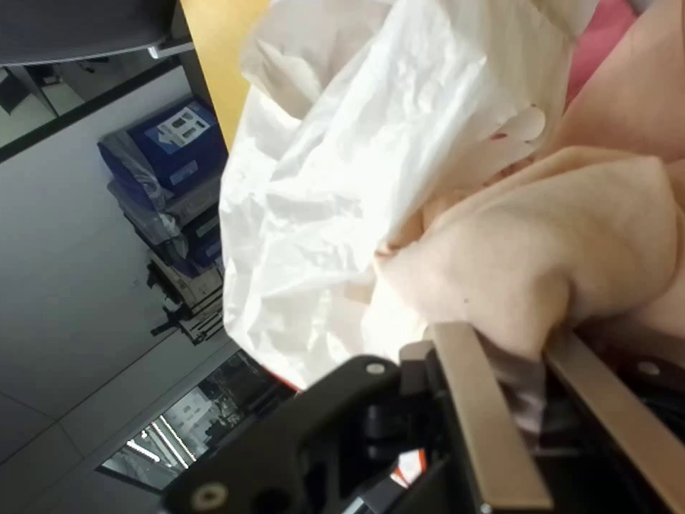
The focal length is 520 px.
- sensor-to-surface at (161, 366) distance: 17.5 feet
- the surface at (610, 274) depth: 0.4 feet
- farther from lens, the surface at (179, 358) or the surface at (26, 51): the surface at (179, 358)
